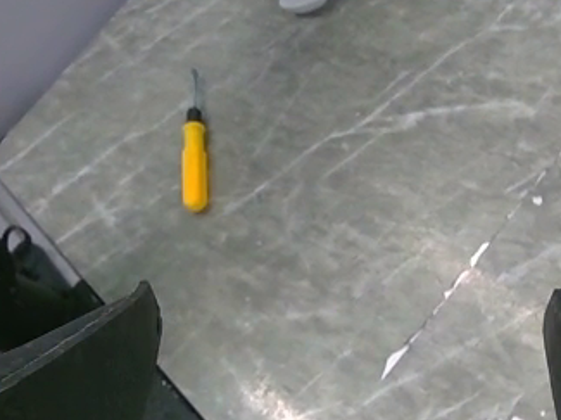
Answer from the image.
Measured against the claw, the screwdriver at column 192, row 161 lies left.
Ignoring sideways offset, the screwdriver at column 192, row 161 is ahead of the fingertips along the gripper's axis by 0.316 m.
